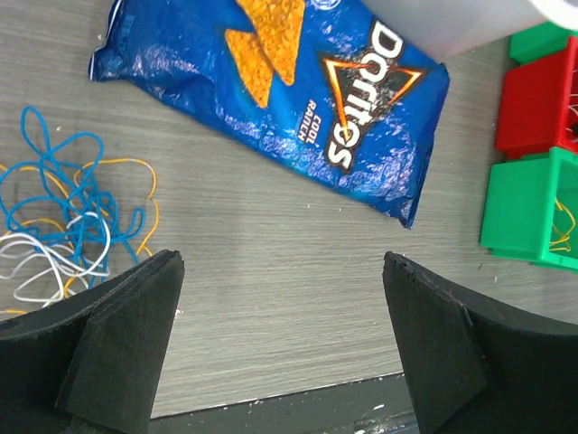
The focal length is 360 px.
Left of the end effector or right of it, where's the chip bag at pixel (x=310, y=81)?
For the chip bag at pixel (x=310, y=81), it's right.
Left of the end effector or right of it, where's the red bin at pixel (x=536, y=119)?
For the red bin at pixel (x=536, y=119), it's right.
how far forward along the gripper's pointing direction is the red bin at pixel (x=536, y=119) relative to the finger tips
About 25.0 cm, forward only.
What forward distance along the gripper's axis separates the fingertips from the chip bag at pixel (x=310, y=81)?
20.0 cm along the approach axis.
